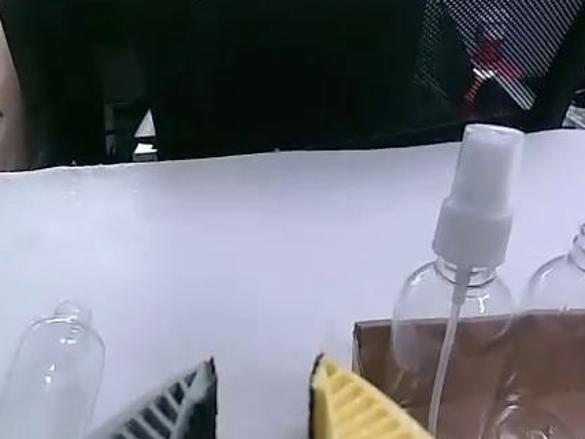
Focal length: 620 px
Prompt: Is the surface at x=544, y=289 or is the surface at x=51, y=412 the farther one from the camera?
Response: the surface at x=51, y=412

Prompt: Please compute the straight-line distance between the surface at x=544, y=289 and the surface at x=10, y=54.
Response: about 1.326 meters

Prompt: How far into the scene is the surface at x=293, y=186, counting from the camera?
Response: about 0.453 meters

